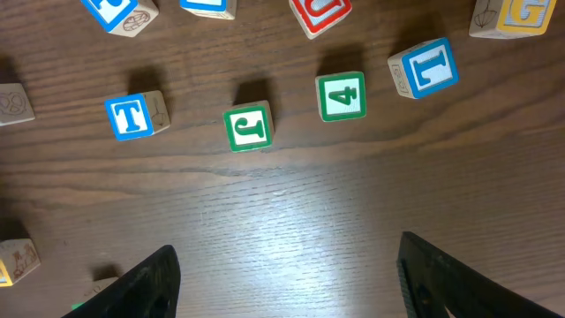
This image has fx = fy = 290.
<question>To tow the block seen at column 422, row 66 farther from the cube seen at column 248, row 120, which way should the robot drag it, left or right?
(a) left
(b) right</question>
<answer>b</answer>
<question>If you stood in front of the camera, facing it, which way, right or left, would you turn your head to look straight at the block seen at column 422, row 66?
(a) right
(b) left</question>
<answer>b</answer>
